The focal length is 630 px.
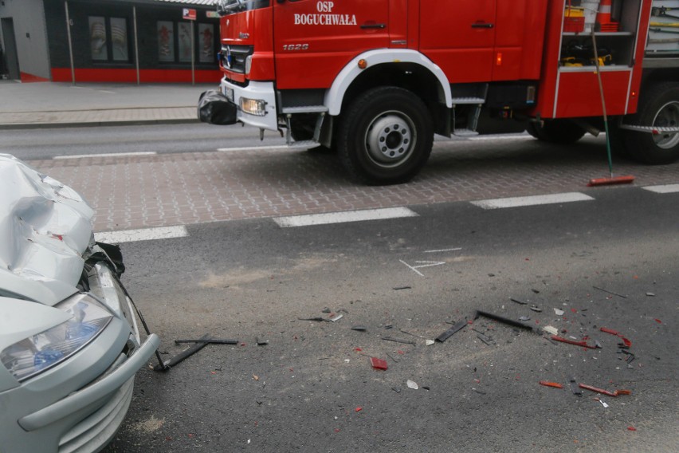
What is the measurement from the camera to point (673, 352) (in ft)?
12.9

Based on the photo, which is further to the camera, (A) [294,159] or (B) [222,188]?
(A) [294,159]

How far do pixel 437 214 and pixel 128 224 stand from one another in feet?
10.5

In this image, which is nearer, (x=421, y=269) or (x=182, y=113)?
(x=421, y=269)

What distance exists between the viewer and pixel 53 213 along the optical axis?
10.2ft

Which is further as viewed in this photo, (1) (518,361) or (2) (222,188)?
(2) (222,188)

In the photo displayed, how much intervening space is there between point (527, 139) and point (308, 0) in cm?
590

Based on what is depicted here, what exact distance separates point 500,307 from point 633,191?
434 cm

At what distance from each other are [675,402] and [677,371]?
38cm

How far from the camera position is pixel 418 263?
536 cm

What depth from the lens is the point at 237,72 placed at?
772 centimetres

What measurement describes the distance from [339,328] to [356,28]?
4.21 meters

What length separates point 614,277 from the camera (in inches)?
201

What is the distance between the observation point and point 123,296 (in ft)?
9.94

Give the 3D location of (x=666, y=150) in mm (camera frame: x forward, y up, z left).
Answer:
(9289, 1128, -4849)

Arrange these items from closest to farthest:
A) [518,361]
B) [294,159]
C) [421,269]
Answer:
[518,361] < [421,269] < [294,159]

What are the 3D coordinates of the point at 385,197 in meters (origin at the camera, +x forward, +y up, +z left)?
(7.40, 0.34, -0.54)

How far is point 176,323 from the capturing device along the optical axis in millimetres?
4188

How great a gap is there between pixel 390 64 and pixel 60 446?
6.05m

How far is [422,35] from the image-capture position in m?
7.43

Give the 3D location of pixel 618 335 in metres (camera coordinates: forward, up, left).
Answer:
(4.14, -0.72, -1.84)

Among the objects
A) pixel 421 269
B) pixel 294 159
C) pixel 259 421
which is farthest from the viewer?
pixel 294 159

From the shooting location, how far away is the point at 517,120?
8484mm
